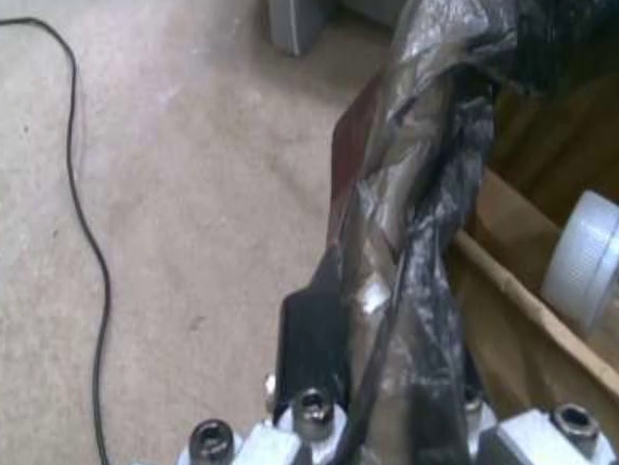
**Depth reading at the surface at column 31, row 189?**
Depth: 70.8 centimetres.

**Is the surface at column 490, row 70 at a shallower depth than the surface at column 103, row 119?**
yep

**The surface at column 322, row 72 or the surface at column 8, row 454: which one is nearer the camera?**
Pretty sure it's the surface at column 8, row 454.

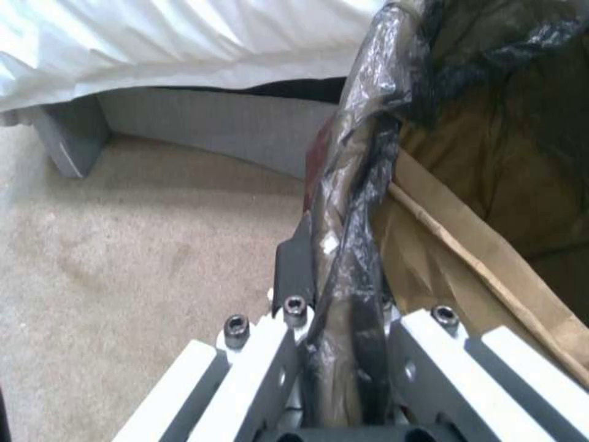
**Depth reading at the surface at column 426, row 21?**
Depth: 13.3 centimetres.

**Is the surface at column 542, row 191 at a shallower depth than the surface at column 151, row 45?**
yep

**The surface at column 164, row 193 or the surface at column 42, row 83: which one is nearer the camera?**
Pretty sure it's the surface at column 42, row 83.

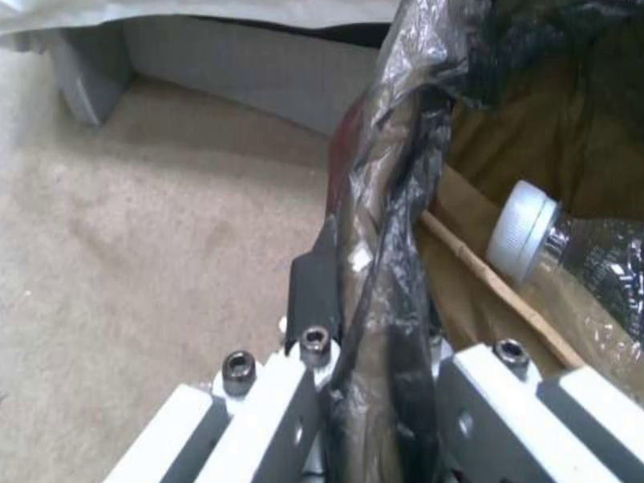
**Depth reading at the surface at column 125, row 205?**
Depth: 65.0 centimetres.

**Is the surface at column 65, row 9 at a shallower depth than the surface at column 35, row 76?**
yep

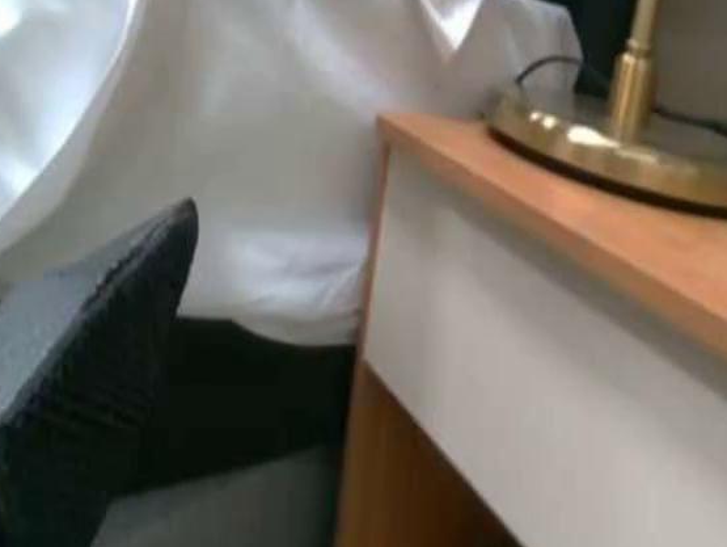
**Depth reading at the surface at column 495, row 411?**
Depth: 38.7 centimetres.

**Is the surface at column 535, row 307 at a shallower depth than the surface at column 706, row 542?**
nope

